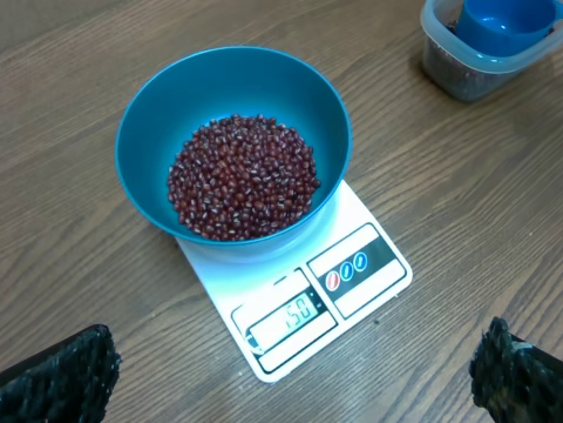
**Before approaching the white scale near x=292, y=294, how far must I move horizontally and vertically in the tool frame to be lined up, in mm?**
left 8 millimeters, then down 122 millimeters

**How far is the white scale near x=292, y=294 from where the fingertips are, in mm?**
215 millimeters

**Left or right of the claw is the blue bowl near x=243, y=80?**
left

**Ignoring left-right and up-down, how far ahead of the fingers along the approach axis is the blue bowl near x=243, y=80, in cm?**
27.0 centimeters

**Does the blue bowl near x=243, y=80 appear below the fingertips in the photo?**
no

